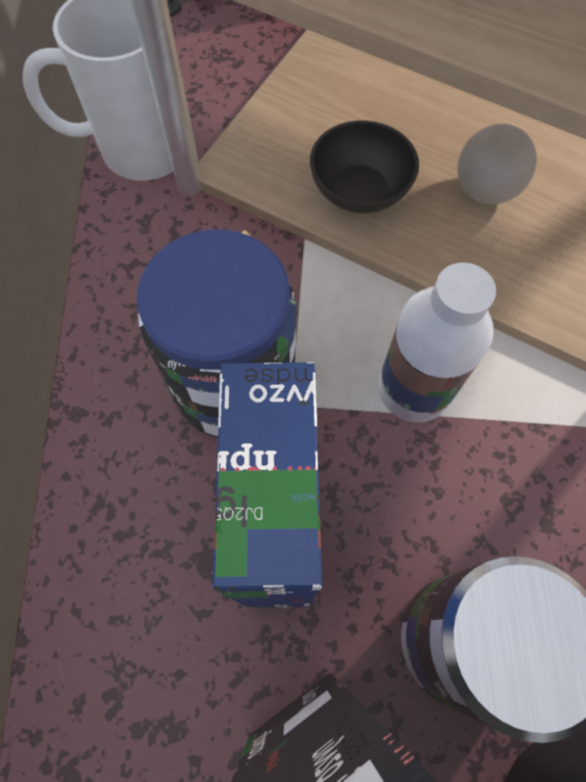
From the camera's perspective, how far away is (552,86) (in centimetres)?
27.2

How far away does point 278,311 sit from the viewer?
29.4 cm

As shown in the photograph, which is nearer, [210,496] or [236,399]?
[236,399]

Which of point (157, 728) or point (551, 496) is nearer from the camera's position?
point (157, 728)

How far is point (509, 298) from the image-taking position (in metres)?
0.429

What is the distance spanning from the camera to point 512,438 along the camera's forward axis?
400 millimetres

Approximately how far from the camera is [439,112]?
499mm

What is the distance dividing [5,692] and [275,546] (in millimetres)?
568

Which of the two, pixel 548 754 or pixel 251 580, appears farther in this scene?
pixel 548 754

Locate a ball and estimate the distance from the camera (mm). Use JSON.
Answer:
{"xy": [497, 163], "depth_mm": 415}

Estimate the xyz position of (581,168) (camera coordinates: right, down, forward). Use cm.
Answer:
(23.6, -18.2, 47.6)

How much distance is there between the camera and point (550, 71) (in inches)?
10.87

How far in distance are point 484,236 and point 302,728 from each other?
0.365 m

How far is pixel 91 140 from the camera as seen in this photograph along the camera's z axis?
501 mm

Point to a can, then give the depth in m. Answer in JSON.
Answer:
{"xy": [503, 647], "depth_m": 0.249}

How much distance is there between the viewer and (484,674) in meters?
0.245

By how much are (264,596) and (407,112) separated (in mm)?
428

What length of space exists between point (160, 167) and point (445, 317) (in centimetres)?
29.6

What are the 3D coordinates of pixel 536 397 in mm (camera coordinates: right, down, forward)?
(172, 5, 411)
